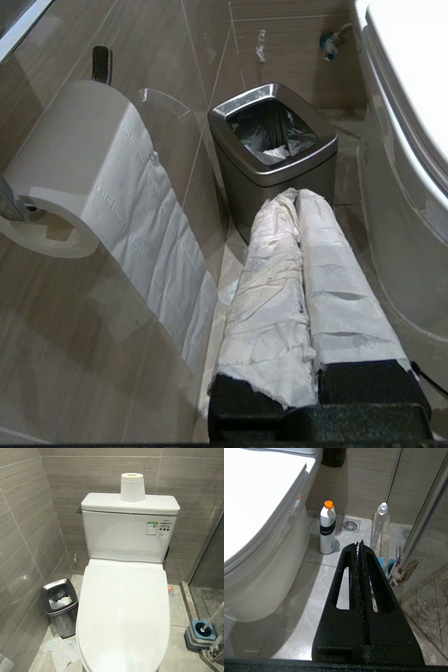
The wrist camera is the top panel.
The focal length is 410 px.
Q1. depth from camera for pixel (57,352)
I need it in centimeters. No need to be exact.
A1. Its depth is about 35 centimeters.

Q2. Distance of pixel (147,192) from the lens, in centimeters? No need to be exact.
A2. The depth is 30 centimeters.

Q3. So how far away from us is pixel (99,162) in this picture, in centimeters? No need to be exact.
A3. Looks like 24 centimeters.

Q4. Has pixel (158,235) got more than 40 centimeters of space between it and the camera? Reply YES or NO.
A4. NO.

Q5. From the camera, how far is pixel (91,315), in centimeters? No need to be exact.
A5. The depth is 40 centimeters.

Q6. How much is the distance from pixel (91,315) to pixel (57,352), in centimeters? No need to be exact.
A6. The distance is about 5 centimeters.

